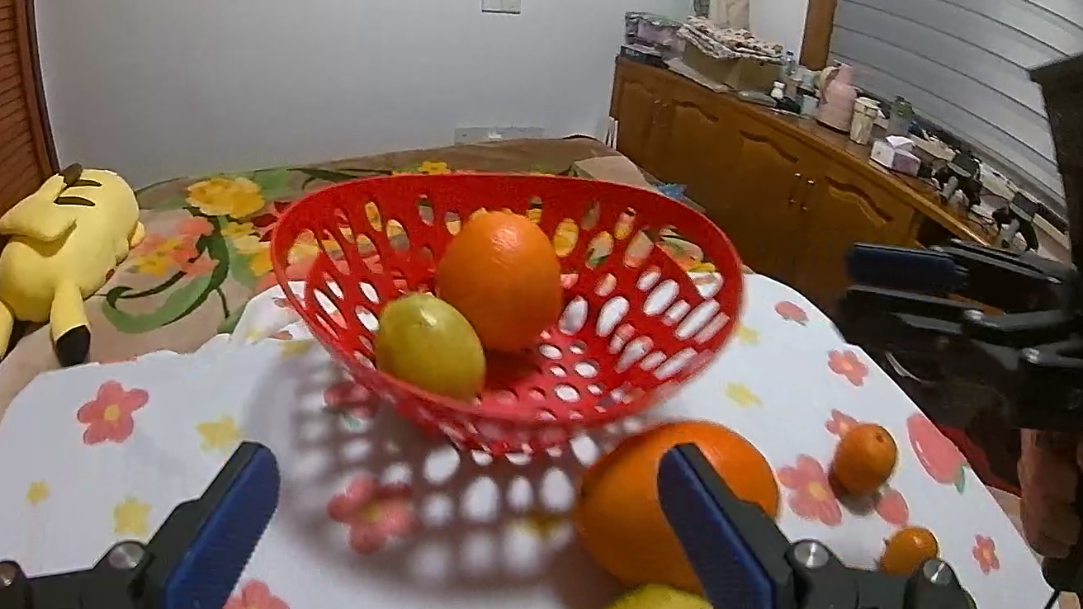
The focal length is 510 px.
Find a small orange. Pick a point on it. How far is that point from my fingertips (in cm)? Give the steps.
Where the fingertips would meet: at (468, 440), depth ≈ 13.1 cm
Small orange: at (500, 276), depth ≈ 29.5 cm
Ahead = object depth - fingertip depth = 29.5 - 13.1 = 16.4 cm
Right of the fingertips ≈ 1.8 cm
Down from the fingertips ≈ -5.4 cm
Straight-line distance = √(ahead² + right² + down²) = √(16.4² + 1.8² + (-5.4)²) = 17.4 cm
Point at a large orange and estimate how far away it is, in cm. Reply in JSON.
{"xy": [620, 521], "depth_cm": 17.6}
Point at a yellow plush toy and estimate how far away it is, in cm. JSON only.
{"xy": [78, 223], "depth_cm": 70.6}
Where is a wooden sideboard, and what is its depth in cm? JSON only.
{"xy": [794, 193], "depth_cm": 135.1}
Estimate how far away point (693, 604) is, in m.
0.151
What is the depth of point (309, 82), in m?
1.818
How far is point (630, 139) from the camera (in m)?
2.174
